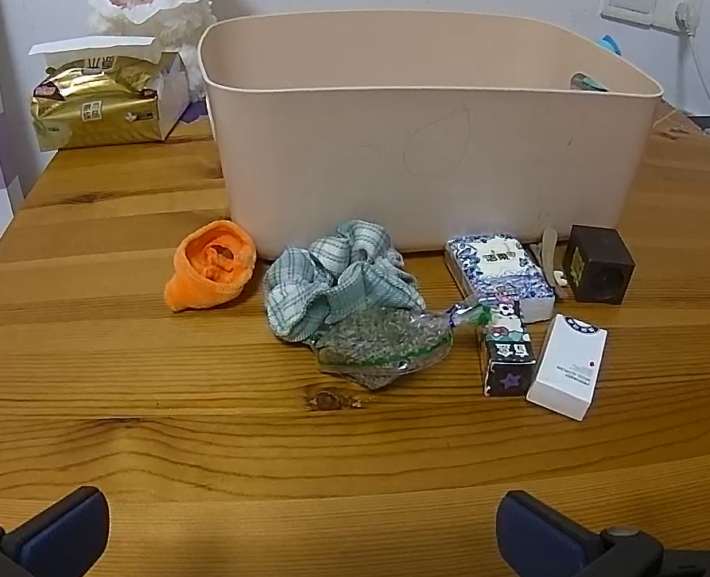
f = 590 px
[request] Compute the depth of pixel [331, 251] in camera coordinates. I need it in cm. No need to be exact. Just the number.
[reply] 32
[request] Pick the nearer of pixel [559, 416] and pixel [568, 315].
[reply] pixel [559, 416]
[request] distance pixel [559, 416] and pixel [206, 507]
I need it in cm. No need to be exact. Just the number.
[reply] 17
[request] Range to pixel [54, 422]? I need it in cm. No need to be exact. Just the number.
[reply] 27
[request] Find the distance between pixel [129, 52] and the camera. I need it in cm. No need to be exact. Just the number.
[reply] 50
